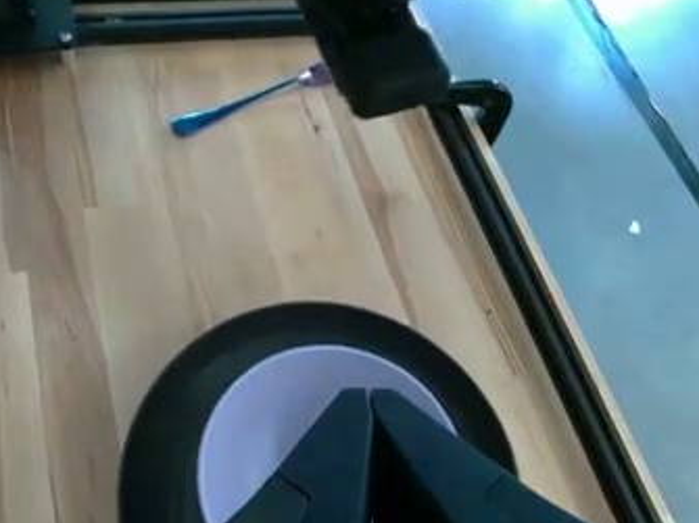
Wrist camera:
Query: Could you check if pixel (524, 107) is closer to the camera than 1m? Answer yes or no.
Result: no
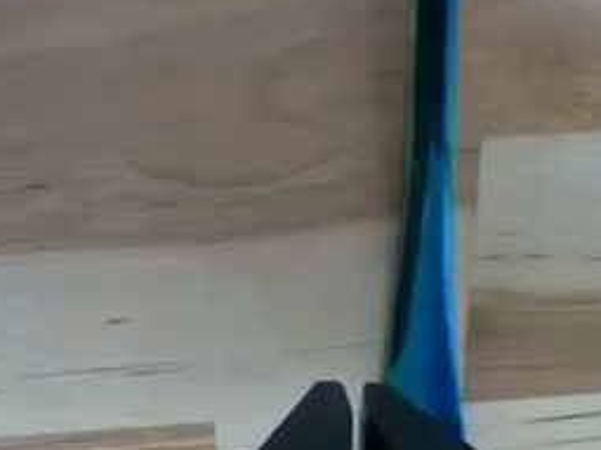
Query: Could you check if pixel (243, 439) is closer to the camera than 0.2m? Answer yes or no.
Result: yes
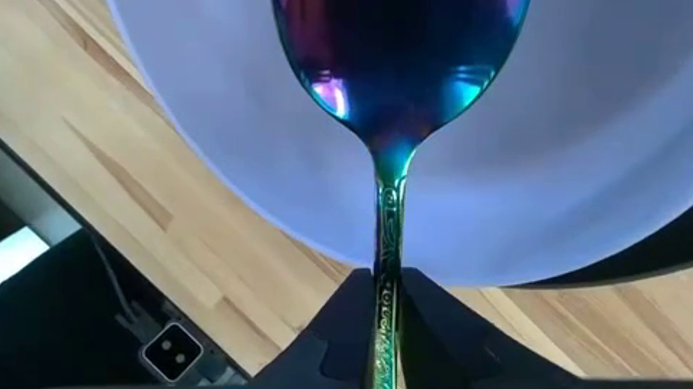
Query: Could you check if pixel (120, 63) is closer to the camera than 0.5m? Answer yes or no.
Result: yes
